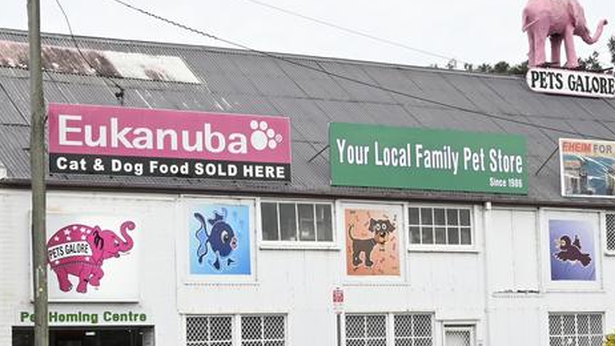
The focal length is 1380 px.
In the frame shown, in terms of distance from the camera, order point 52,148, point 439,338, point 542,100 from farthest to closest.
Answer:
point 542,100
point 439,338
point 52,148

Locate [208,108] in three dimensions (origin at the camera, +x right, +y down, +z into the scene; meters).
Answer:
(-2.13, -1.39, 29.70)

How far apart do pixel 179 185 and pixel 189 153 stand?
25.3 inches

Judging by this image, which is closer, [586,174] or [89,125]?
[89,125]

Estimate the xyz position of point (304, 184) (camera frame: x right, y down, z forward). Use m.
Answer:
(-0.07, 0.23, 28.23)

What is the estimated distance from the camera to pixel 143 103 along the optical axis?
94.6 ft

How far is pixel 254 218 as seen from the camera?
27.2 m

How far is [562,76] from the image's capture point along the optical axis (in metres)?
37.9

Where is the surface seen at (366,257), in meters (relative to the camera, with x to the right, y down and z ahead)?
(1.22, 1.74, 28.60)

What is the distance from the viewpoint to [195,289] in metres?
26.4

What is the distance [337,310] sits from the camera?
82.9 ft

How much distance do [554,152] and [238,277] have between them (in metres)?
10.2

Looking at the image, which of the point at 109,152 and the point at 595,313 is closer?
the point at 109,152

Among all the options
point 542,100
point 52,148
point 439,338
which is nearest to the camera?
point 52,148

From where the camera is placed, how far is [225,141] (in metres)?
26.8

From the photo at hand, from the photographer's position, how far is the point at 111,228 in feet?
82.9

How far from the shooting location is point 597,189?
32.1 metres

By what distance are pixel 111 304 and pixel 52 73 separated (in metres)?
6.02

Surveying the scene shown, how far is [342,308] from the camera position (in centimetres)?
2742

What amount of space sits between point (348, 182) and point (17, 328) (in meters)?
7.61

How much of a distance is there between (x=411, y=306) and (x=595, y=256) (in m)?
5.30

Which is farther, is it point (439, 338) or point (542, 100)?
point (542, 100)

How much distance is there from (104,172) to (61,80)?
422cm
